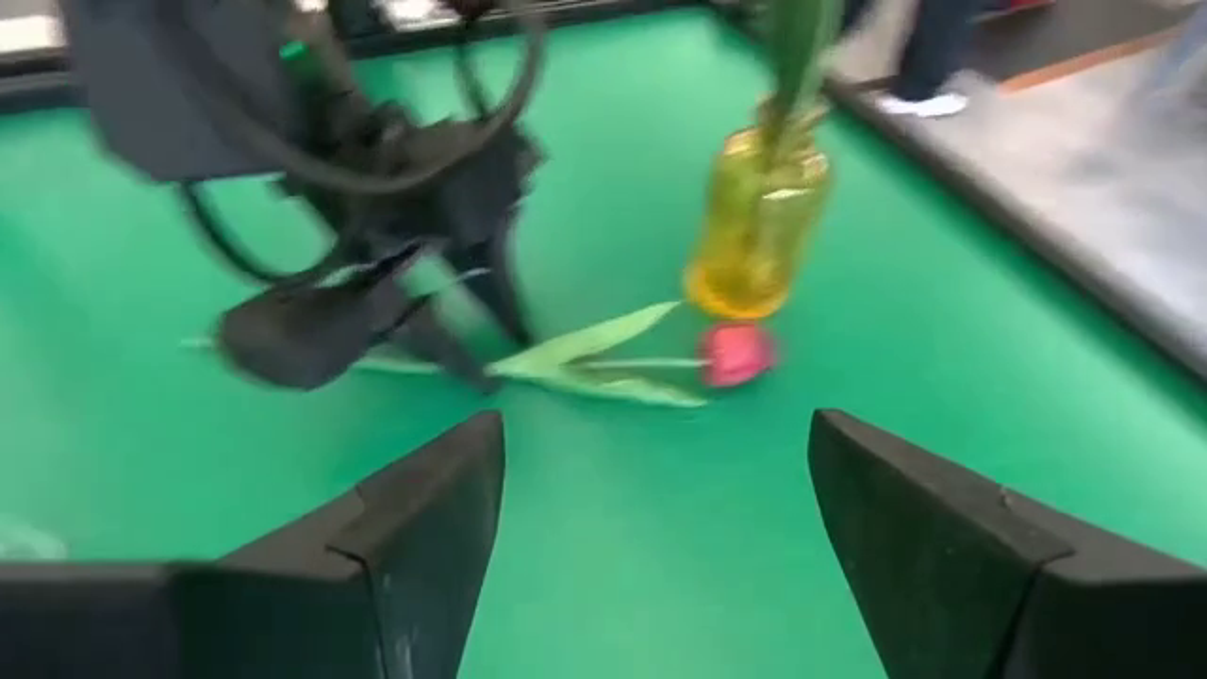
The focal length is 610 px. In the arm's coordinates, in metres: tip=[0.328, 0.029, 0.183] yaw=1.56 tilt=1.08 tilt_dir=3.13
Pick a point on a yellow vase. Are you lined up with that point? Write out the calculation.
Yellow vase: at (755, 227)
Spot straight below the gripper: below the image
Offset right in the image ≈ 0.074 m
Offset up in the image ≈ 0.206 m
Image right, in the arm's axes = (cos(yaw), sin(yaw)) = (cos(1.56), sin(1.56)) = (0.011, 1.000)
Image up, in the arm's axes = (-sin(yaw), cos(yaw)) = (-1.000, 0.011)
Move = offset right × image right + offset up × image up = 0.074 × (0.011, 1.000) + 0.206 × (-1.000, 0.011) = (-0.205, 0.076) m
Goal = tip + move = (0.328, 0.029) + (-0.205, 0.076) = (0.123, 0.105) m
Length of the move = √((-0.205)² + 0.076²) = 0.219 m
Lined up (within 0.02 m)? 0.219 ≥ 0.02, so no
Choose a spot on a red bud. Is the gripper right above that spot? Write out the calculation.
Red bud: at (736, 353)
Spot straight below the gripper: below the image
Offset right in the image ≈ 0.064 m
Offset up in the image ≈ 0.156 m
Image right, in the arm's axes = (cos(yaw), sin(yaw)) = (cos(1.56), sin(1.56)) = (0.011, 1.000)
Image up, in the arm's axes = (-sin(yaw), cos(yaw)) = (-1.000, 0.011)
Move = offset right × image right + offset up × image up = 0.064 × (0.011, 1.000) + 0.156 × (-1.000, 0.011) = (-0.155, 0.066) m
Goal = tip + move = (0.328, 0.029) + (-0.155, 0.066) = (0.173, 0.095) m
Length of the move = √((-0.155)² + 0.066²) = 0.168 m
Lined up (within 0.02 m)? 0.168 ≥ 0.02, so no
